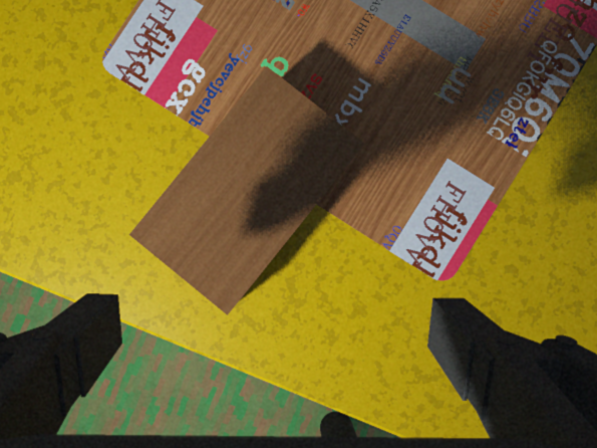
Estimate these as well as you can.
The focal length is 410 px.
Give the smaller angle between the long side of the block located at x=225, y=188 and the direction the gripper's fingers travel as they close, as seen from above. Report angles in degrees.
52

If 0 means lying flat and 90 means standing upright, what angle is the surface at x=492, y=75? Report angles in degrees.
0

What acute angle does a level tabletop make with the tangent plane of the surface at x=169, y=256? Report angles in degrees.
0

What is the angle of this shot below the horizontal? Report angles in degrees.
87

